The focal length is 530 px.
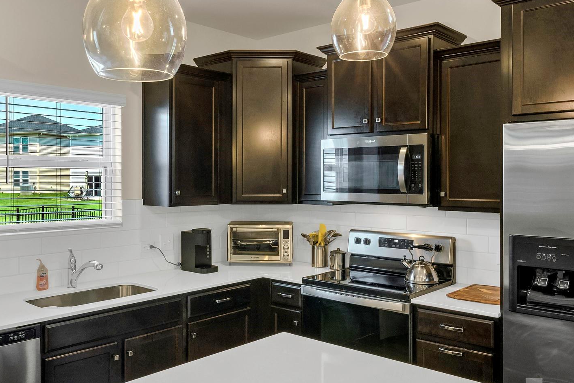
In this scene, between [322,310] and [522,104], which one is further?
[322,310]

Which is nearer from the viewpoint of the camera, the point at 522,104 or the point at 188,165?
the point at 522,104

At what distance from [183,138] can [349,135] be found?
115cm

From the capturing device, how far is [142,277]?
12.0 ft

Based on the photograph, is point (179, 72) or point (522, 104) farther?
point (179, 72)

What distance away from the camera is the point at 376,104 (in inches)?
138

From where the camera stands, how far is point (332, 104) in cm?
373

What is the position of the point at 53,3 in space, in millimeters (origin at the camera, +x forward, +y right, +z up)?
(3250, -1482, 1191)

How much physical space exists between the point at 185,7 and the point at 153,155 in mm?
1075

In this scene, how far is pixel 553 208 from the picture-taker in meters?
2.59

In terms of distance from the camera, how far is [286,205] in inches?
181

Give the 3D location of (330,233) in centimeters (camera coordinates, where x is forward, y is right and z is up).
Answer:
(416, 32, -32)

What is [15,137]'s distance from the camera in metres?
3.15

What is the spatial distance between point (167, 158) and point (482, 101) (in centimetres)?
202

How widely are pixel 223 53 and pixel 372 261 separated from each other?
188 cm

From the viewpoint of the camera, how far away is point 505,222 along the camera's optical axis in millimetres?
2729

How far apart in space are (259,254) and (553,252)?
2191mm

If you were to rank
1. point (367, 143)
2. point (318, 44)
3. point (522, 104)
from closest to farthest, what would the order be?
point (522, 104) < point (367, 143) < point (318, 44)

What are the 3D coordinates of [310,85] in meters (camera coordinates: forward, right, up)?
(3.93, 0.17, 0.78)

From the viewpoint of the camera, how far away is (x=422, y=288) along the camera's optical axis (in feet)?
11.0

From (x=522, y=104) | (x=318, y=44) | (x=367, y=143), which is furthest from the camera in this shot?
(x=318, y=44)

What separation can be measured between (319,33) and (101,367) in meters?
2.91

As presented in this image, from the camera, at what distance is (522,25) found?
8.92 feet
